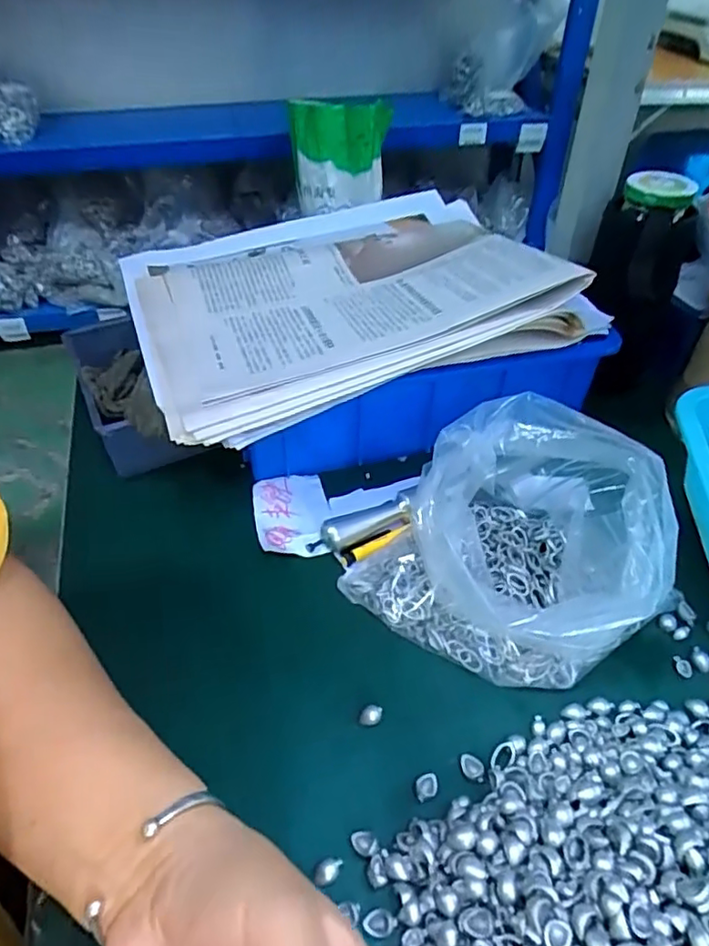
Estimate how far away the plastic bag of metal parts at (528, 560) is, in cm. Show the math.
Edges: (615, 429), (455, 663)
Physical size ≈ 16.4 cm
Size in pixels = √((615 − 455)² + (663 − 429)²) = 283 px
Focal length ≈ 610 px
Depth = focal length × physical size / size in pixels = 610 × 16.4 / 283 = 35.3 cm
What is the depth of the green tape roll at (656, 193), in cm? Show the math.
Edges: (623, 188), (698, 192)
Physical size ≈ 5.3 cm
Size in pixels = √((698 − 623)² + (192 − 188)²) = 75 px
Depth = focal length × physical size / size in pixels = 610 × 5.3 / 75 = 43.1 cm
